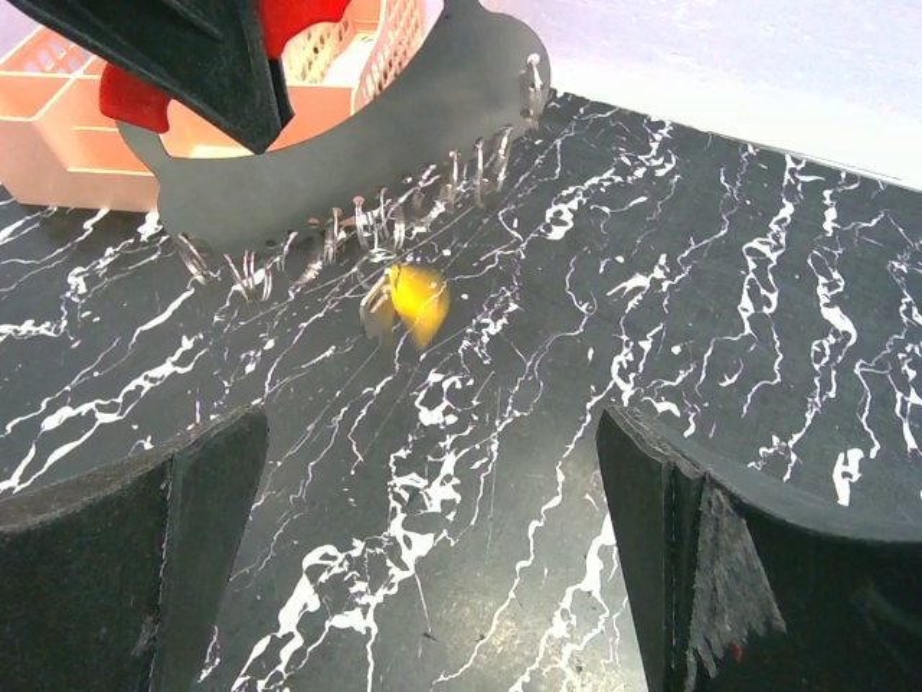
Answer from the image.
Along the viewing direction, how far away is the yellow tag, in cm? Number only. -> 43
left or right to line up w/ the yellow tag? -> left
